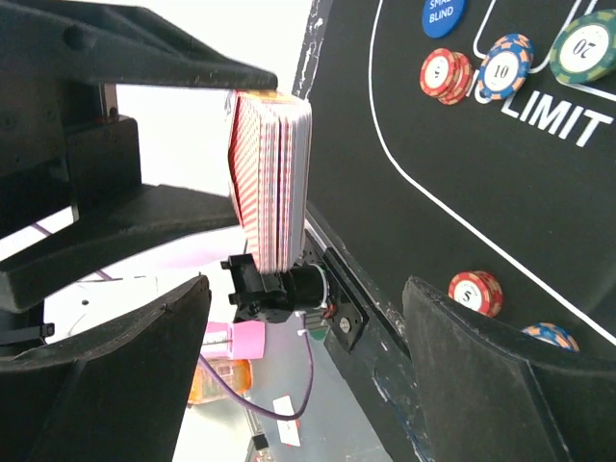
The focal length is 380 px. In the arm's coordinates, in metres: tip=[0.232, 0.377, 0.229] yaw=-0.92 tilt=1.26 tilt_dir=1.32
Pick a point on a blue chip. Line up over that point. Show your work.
Blue chip: pixel (441, 16)
Spot straight below the gripper: (589, 262)
Gap right in the image ≈ -0.116 m
Gap up in the image ≈ 0.214 m
Image right, in the arm's axes = (cos(yaw), sin(yaw)) = (cos(-0.92), sin(-0.92)) = (0.606, -0.796)
Image up, in the arm's axes = (-sin(yaw), cos(yaw)) = (0.796, 0.606)
Move = gap right × image right + gap up × image up = -0.116 × (0.606, -0.796) + 0.214 × (0.796, 0.606) = (0.100, 0.222) m
Target = tip + move = (0.232, 0.377) + (0.100, 0.222) = (0.332, 0.599) m
Length of the move = √(0.100² + 0.222²) = 0.243 m
Already lined up (within 0.02 m)? 0.243 ≥ 0.02, so no
